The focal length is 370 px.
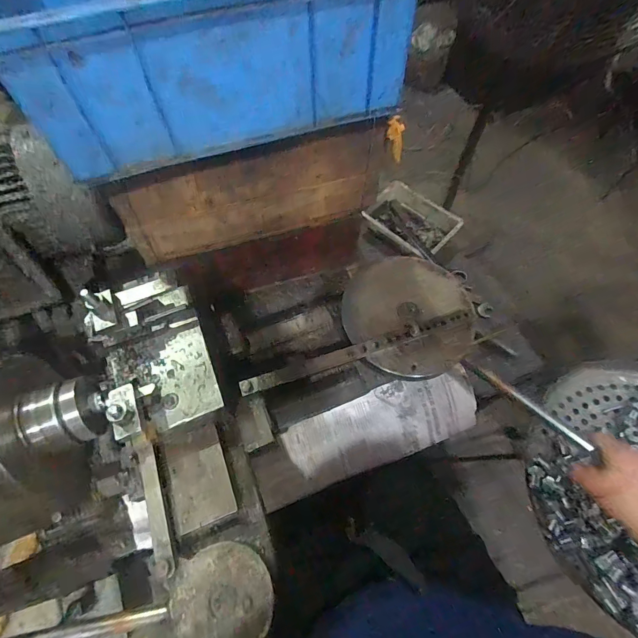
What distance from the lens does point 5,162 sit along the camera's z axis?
1.638 feet

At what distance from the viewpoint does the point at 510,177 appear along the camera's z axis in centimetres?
152.3

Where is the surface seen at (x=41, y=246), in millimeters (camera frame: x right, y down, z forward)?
(-414, -109, 552)

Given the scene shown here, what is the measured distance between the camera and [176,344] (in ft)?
1.509

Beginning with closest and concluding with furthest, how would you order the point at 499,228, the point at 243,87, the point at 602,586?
the point at 243,87
the point at 602,586
the point at 499,228

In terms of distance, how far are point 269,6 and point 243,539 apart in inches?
20.73

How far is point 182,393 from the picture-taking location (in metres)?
0.431

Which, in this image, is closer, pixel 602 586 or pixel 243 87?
pixel 243 87

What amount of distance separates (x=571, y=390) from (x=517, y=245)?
4.189 ft

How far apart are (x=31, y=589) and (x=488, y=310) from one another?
847mm

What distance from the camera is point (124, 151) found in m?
0.375

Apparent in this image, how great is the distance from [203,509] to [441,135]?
1.557 m

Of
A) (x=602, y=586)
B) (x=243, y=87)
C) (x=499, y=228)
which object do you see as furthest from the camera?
(x=499, y=228)

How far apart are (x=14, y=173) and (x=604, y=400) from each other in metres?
0.966

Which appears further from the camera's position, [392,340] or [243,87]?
[392,340]

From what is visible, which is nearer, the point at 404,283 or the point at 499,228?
the point at 404,283

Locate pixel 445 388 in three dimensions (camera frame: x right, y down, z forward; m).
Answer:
(0.205, 0.112, 0.597)

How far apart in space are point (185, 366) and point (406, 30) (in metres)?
0.436

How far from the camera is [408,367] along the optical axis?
0.500 m

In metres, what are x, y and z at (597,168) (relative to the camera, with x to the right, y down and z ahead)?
(0.959, -0.516, 1.271)

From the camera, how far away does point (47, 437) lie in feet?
1.204

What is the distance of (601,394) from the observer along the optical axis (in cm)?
63.5

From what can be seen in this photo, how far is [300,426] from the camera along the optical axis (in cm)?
57.2
